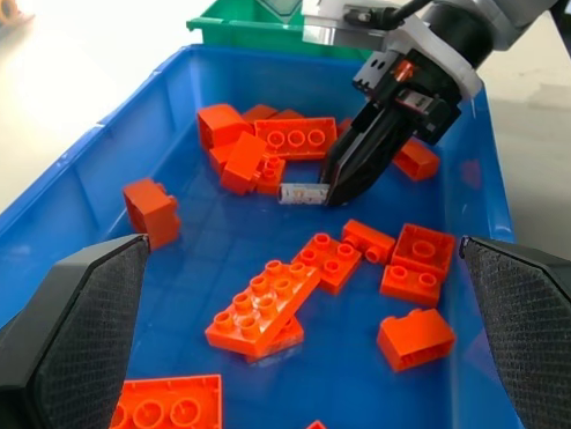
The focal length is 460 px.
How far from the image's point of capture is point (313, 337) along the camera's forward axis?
225 mm

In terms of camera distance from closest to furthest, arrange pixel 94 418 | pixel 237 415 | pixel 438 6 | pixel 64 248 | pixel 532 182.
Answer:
1. pixel 94 418
2. pixel 237 415
3. pixel 64 248
4. pixel 438 6
5. pixel 532 182

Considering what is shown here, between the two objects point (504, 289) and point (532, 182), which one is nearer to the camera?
point (504, 289)

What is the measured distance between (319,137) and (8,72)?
0.367m

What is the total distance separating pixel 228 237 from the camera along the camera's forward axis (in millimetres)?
276

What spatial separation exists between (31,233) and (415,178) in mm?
238

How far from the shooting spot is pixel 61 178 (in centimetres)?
22.8

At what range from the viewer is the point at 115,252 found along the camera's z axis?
83 mm

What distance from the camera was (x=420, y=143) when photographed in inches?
13.08

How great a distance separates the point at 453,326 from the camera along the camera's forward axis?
22.3cm

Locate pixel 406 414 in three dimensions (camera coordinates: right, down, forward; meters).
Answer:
(0.052, 0.086, 0.197)

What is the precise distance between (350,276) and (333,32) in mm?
135

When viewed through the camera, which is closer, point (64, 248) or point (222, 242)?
point (64, 248)

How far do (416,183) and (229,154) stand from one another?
130 millimetres

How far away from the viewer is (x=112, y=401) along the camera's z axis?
7.6cm

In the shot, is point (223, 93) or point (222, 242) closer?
point (222, 242)

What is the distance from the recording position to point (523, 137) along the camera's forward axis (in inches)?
15.25

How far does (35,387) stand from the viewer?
5.5 centimetres

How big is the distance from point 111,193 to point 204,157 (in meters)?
0.082

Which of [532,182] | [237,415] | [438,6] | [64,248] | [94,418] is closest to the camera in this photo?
[94,418]

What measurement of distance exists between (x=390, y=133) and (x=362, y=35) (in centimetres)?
5.8

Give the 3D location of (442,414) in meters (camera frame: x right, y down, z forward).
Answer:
(0.067, 0.086, 0.198)

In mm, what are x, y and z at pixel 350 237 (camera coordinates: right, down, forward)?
(37, 13, 262)
